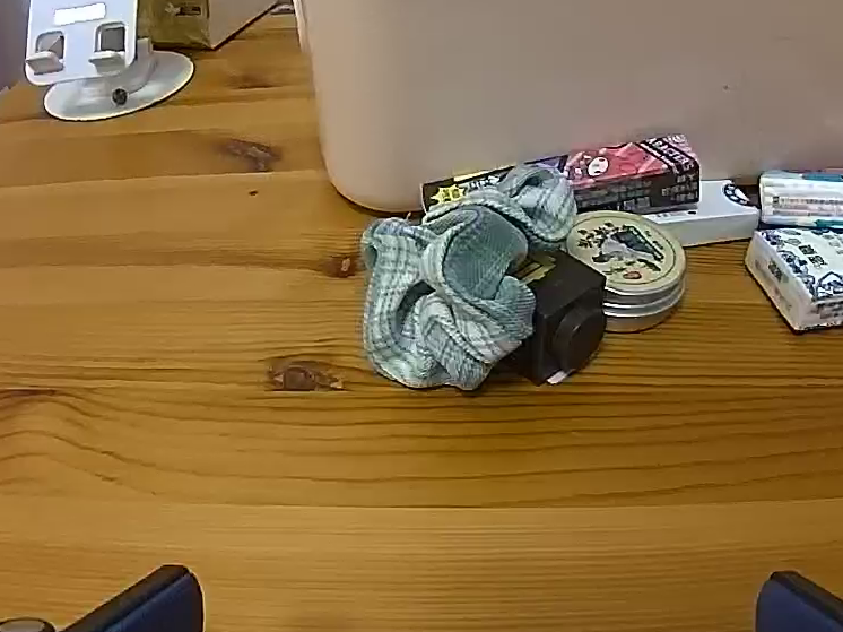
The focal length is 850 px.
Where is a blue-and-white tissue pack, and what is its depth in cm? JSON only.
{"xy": [837, 277], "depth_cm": 29.9}
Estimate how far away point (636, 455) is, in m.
0.266
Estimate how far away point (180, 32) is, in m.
0.481
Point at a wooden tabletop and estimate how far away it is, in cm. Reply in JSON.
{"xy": [142, 430], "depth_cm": 26.6}
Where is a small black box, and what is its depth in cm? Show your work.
Pixel: (566, 314)
Endpoints: (539, 384), (583, 263)
Apparent size = √((583 − 539)² + (384 − 263)²) = 129 px
Real size ≈ 4.3 cm
Distance from the camera = focal length × real size / apparent size = 850 × 4.3 / 129 = 28.3 cm
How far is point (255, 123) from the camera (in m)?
0.416
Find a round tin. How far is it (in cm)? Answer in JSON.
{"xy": [626, 268], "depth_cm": 30.2}
